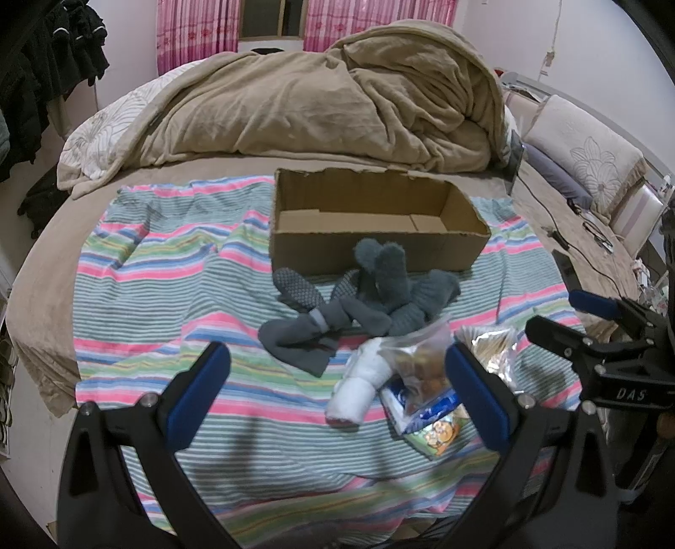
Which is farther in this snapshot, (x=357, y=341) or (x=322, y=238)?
(x=357, y=341)

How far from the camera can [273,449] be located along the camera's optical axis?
0.542 feet

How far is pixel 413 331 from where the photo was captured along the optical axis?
0.233 metres

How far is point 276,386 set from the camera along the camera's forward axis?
0.205 m

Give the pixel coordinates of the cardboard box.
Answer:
(371, 228)

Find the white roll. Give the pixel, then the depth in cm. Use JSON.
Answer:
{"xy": [359, 388], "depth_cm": 20.3}

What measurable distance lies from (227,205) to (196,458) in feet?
1.110

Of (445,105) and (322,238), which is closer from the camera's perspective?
(322,238)

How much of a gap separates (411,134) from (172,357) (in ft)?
2.027

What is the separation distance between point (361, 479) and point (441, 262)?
25.8 centimetres

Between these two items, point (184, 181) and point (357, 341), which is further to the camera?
point (184, 181)

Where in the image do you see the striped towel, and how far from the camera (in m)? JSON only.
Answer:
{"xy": [168, 270], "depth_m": 0.274}

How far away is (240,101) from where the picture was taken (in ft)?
1.438

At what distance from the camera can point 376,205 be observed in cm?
35.9

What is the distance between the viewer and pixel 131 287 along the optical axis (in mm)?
242

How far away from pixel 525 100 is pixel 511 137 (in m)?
1.094

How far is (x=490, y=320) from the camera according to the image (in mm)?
282

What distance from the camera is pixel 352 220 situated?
0.354 m

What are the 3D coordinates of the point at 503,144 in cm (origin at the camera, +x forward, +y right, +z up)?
(60.6, 52.2, 40.1)

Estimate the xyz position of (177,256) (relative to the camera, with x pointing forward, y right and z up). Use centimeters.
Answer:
(28.8, -20.4, 2.2)
